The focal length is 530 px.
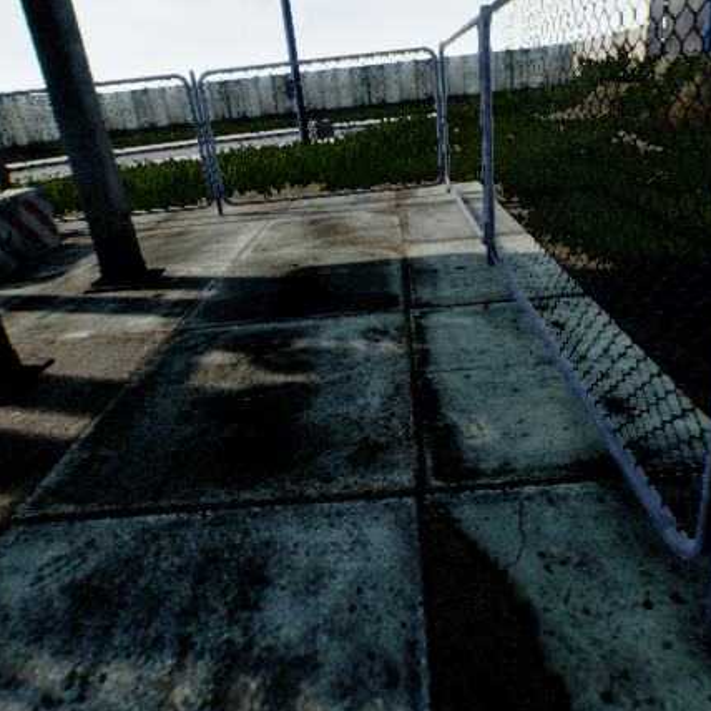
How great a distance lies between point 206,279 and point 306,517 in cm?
375

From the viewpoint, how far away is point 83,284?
5914 mm

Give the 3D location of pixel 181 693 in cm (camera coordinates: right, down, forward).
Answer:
(-53, 102, 182)

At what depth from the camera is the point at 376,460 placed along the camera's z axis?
8.71 ft

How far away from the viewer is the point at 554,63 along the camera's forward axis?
121ft

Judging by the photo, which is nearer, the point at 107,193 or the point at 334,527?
the point at 334,527

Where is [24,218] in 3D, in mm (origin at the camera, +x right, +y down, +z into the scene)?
(-4314, -1838, 7027)

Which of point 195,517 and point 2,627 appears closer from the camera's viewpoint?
point 2,627

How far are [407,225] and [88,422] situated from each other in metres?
4.56

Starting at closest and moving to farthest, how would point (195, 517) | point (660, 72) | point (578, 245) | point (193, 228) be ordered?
point (195, 517) < point (578, 245) < point (193, 228) < point (660, 72)

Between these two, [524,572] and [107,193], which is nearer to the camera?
[524,572]

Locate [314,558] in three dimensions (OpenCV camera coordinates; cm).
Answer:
(-15, 77, 219)

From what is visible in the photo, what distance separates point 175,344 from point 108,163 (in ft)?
7.70

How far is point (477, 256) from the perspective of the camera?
5.23 m

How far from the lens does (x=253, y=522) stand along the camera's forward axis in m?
2.41

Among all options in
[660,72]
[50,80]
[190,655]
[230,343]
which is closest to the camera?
[190,655]

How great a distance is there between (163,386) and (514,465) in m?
2.30

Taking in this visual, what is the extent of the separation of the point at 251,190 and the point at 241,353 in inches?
312

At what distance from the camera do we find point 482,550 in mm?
2109

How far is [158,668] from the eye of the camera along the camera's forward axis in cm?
190

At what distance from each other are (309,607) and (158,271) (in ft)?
15.4

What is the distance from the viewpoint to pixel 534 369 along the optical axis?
3.20m

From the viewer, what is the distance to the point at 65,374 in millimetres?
3948
